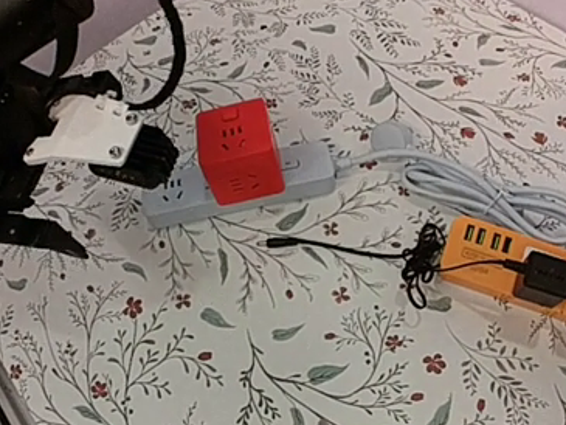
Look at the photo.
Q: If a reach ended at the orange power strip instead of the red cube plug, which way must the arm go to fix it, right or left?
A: Left.
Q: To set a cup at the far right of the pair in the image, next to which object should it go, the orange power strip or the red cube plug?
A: The orange power strip.
